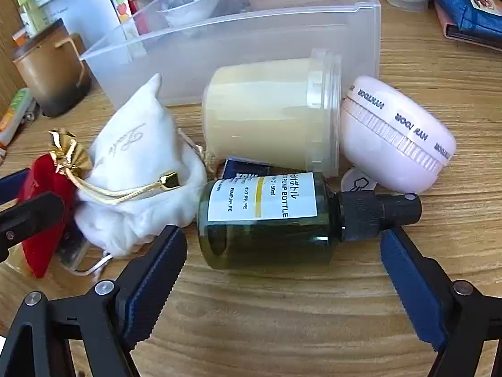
[request] A curtain drawn across the picture starting from the left side would cover which first, the blue pouch or the brown mug?
a: the blue pouch
b: the brown mug
[reply] b
[request] In a nearest-first ordering of the green pump bottle @ 272,221 and the brown mug by distance from the camera, would placing the brown mug first be wrong or correct?
a: wrong
b: correct
[reply] a
[request] If this photo were mirrored by mistake, on which side of the green pump bottle @ 272,221 would the blue pouch appear, right or left?
a: right
b: left
[reply] b
[request] Sorting items by how far they are from the camera, farthest first, does the blue pouch come after the green pump bottle @ 272,221?
a: no
b: yes
[reply] a
[request] Suppose something hits the brown mug on the side next to the green pump bottle @ 272,221. Does the brown mug move left or right in the image?
a: right
b: left
[reply] b
